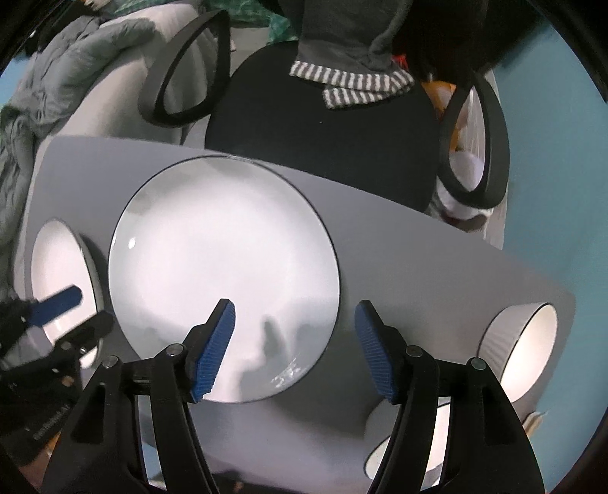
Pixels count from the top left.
Can you tell me whether pixel (251, 151) or pixel (134, 213) is closer to the camera?
Answer: pixel (134, 213)
6 cm — is pixel (222, 379) closer than that to the camera?
Answer: nope
Pixel (303, 207) from pixel (134, 213), distance? Answer in centimetres.
Answer: 12.2 cm
Distance from camera to pixel (246, 398): does it exceed 29 cm?
Answer: nope
depth from camera for pixel (303, 207)
Answer in centimetres.
Answer: 13.1 cm
